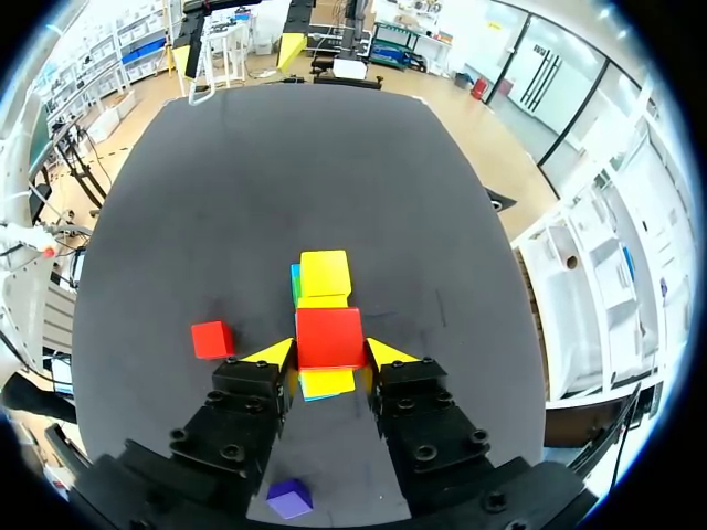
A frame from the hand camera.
closer: the surface at x=268, y=237 or the surface at x=225, y=341 = surface at x=225, y=341
the surface at x=521, y=363 or the surface at x=515, y=177 in front = surface at x=521, y=363
the surface at x=468, y=234 depth from viewpoint (millimeters) = 303
